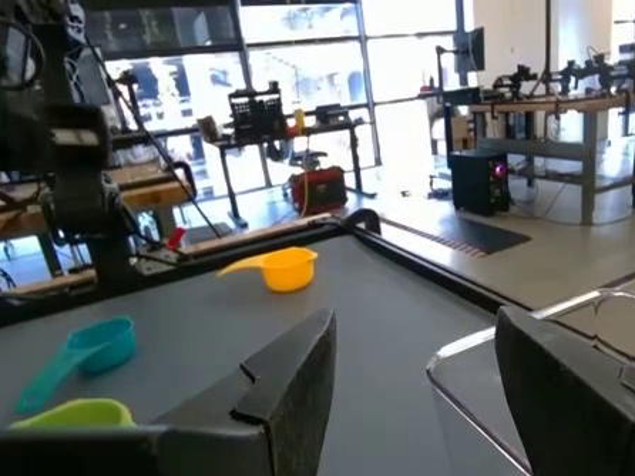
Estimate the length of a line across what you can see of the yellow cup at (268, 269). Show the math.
Physical span ≈ 5.2 cm
Endpoints: (264, 254), (274, 291)
Span in the image = √((274 - 264)² + (291 - 254)²) = 38 px
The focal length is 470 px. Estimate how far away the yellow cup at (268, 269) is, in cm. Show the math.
Depth = focal length · physical span / span in the image = 470 · 5.2 / 38 = 64.3 cm
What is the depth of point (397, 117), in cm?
479.4
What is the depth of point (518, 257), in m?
3.085
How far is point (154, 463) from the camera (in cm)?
3.6
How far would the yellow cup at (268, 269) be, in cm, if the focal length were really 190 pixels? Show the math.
Depth = focal length · physical span / span in the image = 190 · 5.2 / 38 = 26.0 cm
